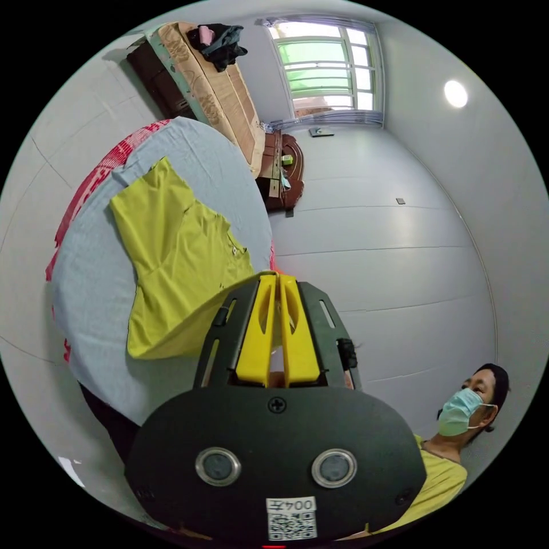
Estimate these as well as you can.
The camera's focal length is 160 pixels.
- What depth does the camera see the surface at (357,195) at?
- Close to 152.0 cm.
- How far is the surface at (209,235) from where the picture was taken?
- Roughly 46.5 cm.
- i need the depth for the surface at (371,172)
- The surface at (371,172) sits about 159.7 cm away.
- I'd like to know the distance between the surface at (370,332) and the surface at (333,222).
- Looks like 106.0 cm.
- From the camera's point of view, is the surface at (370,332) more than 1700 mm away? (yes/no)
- No.
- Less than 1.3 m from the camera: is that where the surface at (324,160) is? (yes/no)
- No.
